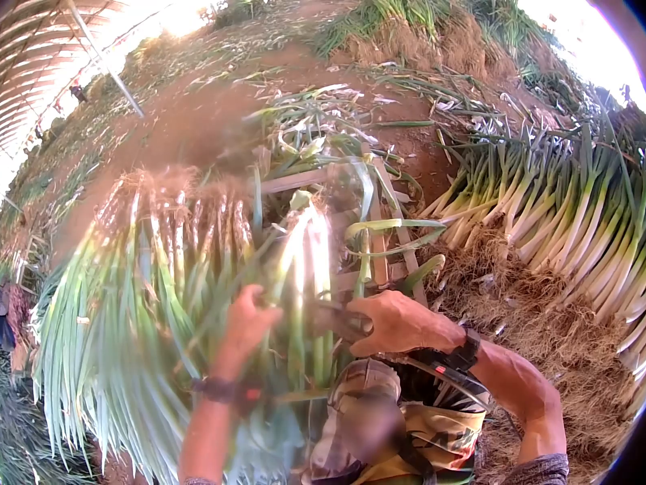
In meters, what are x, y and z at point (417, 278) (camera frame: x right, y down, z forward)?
(0.221, 0.082, 0.547)

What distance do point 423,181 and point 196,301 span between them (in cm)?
95.8

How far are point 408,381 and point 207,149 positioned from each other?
137.2cm

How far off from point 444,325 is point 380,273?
290 mm

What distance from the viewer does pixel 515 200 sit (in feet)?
1.923

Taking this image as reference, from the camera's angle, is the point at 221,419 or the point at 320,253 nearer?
the point at 221,419

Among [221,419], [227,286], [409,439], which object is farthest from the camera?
[227,286]

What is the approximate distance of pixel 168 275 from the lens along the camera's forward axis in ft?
1.568

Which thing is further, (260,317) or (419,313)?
(260,317)

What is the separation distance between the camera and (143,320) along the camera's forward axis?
0.418m

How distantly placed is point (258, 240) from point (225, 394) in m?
0.419

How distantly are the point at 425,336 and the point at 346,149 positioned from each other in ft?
2.862

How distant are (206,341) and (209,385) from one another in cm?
16.8

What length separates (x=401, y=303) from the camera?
12.49 inches

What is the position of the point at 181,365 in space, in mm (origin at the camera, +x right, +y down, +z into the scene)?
(-286, 252, 405)

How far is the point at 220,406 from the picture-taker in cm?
26.9

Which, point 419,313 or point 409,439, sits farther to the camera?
point 409,439

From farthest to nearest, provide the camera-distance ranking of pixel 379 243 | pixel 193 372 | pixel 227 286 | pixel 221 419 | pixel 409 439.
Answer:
1. pixel 379 243
2. pixel 227 286
3. pixel 193 372
4. pixel 409 439
5. pixel 221 419

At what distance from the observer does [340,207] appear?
0.887 metres

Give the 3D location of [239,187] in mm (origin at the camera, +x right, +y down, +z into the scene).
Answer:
(-247, -167, 707)

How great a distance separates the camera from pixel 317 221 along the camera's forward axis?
61.2cm

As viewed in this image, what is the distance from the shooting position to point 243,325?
0.346 metres

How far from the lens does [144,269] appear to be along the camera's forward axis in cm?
45.6
